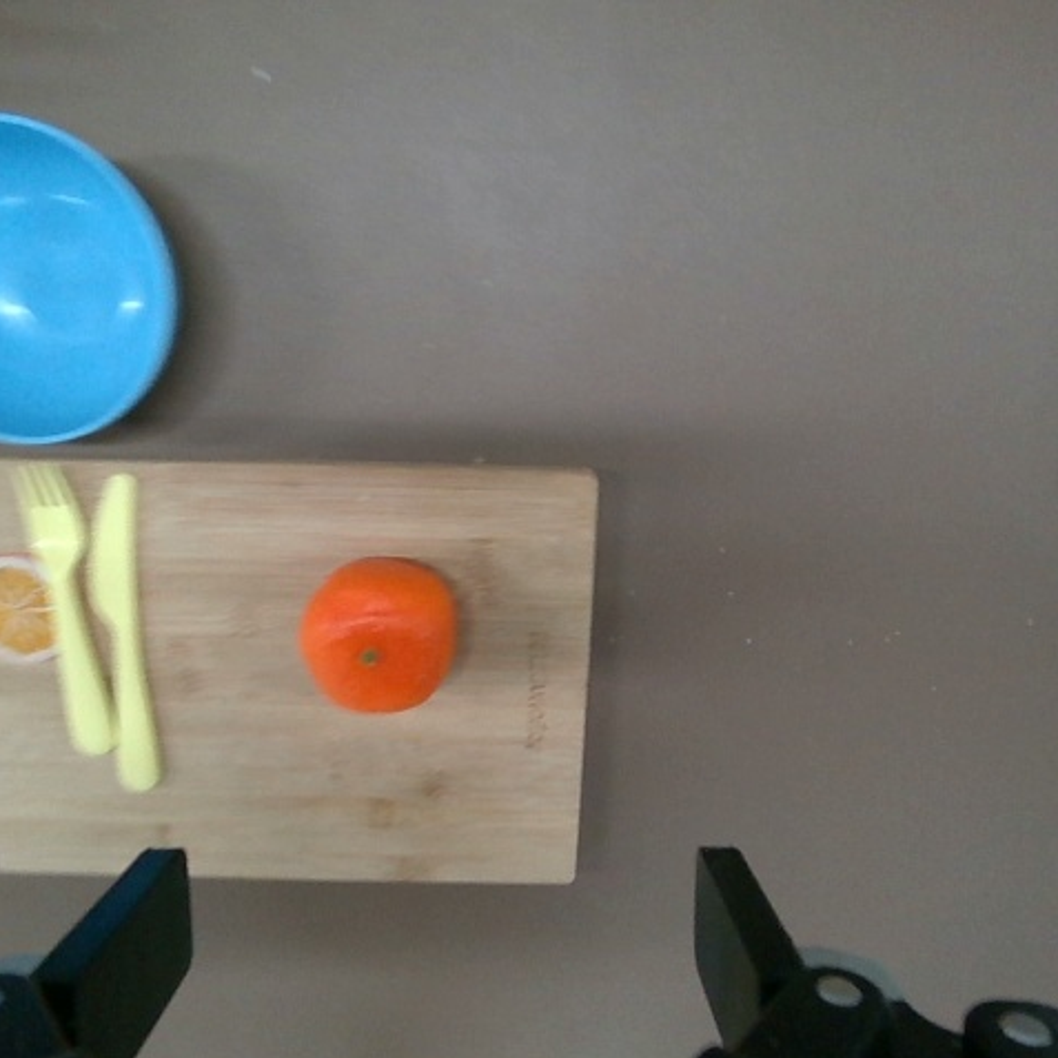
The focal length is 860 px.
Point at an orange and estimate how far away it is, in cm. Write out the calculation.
Position in the image: (382, 619)
Opposite edges: (300, 634), (455, 634)
Size in pixels = 455 - 300 = 155 px
Real size ~ 7.2 cm
Depth = focal length * real size / size in pixels = 860 * 7.2 / 155 = 39.9 cm
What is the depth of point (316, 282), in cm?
41.5
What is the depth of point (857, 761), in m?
0.486
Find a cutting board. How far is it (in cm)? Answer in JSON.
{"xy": [287, 786], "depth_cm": 47.1}
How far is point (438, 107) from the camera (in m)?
0.396
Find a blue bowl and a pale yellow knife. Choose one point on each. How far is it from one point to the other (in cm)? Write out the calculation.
Blue bowl: at (7, 271), depth ~ 39.6 cm
Pale yellow knife: at (116, 520), depth ~ 42.7 cm
Difference across the image ~ 12.1 cm
Depth difference = 42.7 - 39.6 = 3.1 cm
Straight-line distance = sqrt(difference across the image**2 + depth difference**2) = sqrt(12.1**2 + 3.1**2) = 12.5 cm
